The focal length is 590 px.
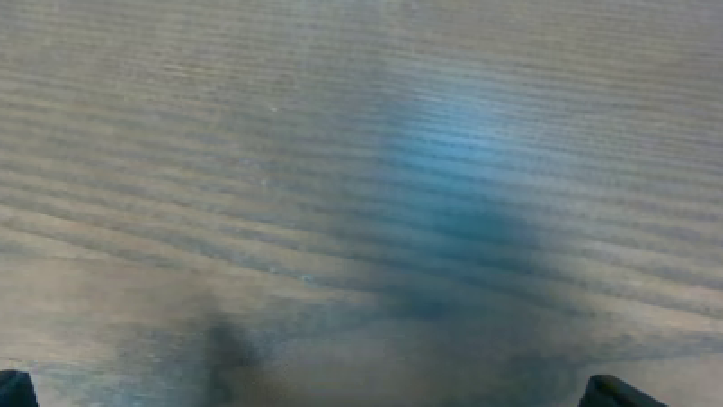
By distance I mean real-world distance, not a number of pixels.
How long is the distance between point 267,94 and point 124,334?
100 mm

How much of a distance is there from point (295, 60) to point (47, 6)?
109 mm

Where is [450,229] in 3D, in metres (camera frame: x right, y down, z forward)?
(0.029, 0.009, 0.199)

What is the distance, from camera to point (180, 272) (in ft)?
0.607

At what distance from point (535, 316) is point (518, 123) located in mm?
72

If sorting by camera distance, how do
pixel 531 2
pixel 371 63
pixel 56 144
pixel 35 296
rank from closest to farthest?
pixel 35 296 < pixel 56 144 < pixel 371 63 < pixel 531 2

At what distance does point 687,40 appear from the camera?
244 millimetres

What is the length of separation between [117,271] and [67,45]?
0.101 m

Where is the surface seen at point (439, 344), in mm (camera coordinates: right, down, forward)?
(23, 43, 182)

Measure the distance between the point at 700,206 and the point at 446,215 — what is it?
87 millimetres

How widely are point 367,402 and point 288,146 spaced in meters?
0.091

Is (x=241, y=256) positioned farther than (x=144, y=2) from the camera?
No

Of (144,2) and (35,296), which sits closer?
(35,296)

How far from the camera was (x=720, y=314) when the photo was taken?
7.63 inches

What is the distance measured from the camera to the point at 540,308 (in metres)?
0.190

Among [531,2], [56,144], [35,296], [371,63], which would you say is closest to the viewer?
[35,296]

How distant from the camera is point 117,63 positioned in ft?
0.722

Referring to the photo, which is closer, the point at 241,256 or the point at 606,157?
the point at 241,256

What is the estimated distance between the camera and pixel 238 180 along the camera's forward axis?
20.1cm

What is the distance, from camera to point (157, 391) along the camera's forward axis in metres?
0.168

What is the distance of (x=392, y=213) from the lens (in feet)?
0.657

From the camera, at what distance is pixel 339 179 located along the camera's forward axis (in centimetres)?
20.4

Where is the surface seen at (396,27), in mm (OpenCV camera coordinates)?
(14, -71, 237)
